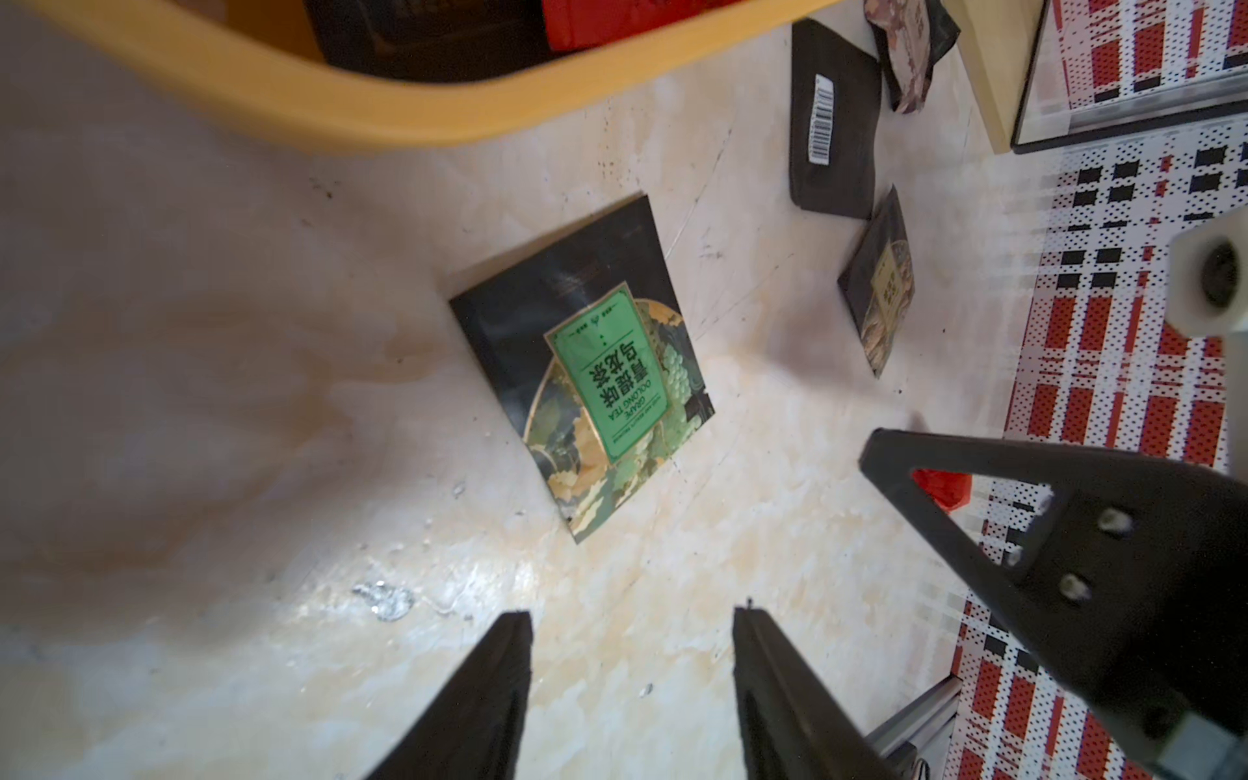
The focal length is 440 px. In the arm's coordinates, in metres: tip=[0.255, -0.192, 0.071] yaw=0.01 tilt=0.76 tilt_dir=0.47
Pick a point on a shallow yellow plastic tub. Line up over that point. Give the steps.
Shallow yellow plastic tub: pixel (249, 69)
Going straight down, the gripper lands at: (505, 528)
Error right in the picture: about -0.054 m
Error up in the picture: about 0.087 m
Picture right, in the arm's axes = (cos(yaw), sin(yaw)) = (cos(0.01), sin(0.01)) = (1.000, 0.010)
Picture up, in the arm's axes = (-sin(yaw), cos(yaw)) = (-0.010, 1.000)
Move = error right * picture right + error up * picture up = -0.054 * (1.000, 0.010) + 0.087 * (-0.010, 1.000) = (-0.055, 0.086) m
Target = tip + move = (0.255, -0.192) + (-0.055, 0.086) = (0.200, -0.106) m
Distance to move = sqrt((-0.055)^2 + 0.086^2) = 0.102 m
Lined up before moving (within 0.02 m)? 0.102 >= 0.02, so no
